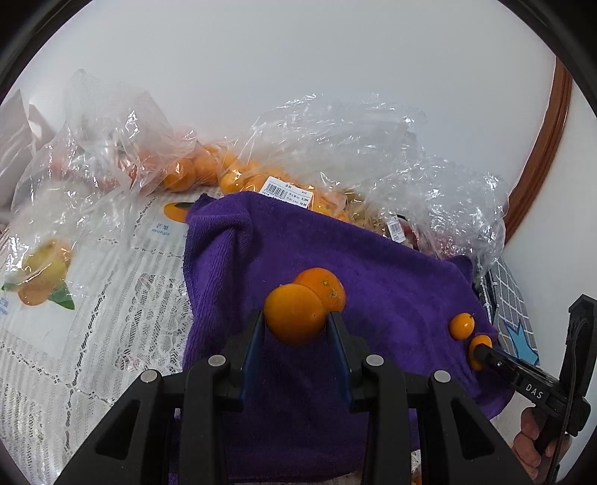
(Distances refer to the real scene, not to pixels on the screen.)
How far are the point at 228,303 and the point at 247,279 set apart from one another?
1.73 inches

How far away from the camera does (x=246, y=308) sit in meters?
0.155

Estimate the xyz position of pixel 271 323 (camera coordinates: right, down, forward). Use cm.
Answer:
(-1.2, 3.2, 11.1)

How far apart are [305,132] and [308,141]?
13 millimetres

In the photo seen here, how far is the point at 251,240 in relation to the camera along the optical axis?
18.9 centimetres

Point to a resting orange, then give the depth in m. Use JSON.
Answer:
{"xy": [326, 285], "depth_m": 0.157}

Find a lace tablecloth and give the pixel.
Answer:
[111, 317]

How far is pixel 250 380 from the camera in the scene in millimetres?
77

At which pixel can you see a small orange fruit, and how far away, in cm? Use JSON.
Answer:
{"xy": [293, 311], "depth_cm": 10.8}

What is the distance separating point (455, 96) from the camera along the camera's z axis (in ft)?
0.877

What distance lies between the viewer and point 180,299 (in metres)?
0.143

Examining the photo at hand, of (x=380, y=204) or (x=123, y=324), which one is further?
(x=380, y=204)

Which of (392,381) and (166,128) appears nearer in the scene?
(392,381)

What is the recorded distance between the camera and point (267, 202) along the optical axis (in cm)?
21.0

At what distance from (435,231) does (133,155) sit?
0.411 meters

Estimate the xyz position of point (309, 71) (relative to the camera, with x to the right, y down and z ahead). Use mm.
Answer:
(21, -269, 247)

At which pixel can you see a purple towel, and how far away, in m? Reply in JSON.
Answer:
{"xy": [392, 283], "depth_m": 0.250}

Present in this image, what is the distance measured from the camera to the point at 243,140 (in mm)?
256

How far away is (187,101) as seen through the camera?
24.8cm

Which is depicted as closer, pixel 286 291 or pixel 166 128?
pixel 286 291

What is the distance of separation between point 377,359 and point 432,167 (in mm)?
336
